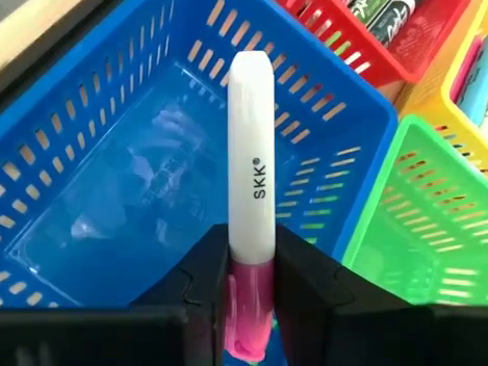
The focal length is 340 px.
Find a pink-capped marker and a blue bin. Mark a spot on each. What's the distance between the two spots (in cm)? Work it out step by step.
Pink-capped marker: at (250, 179), depth ≈ 8.0 cm
Blue bin: at (72, 159), depth ≈ 14.0 cm
Gap in the image plane ≈ 6.9 cm
Depth gap = 14.0 - 8.0 = 6.0 cm
Straight-line distance = √(gap in the image plane² + depth gap²) = √(6.9² + 6.0²) = 9.1 cm
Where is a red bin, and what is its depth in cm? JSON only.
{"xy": [357, 34], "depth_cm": 15.4}
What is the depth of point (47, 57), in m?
0.147
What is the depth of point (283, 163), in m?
0.185
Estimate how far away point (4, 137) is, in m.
0.096
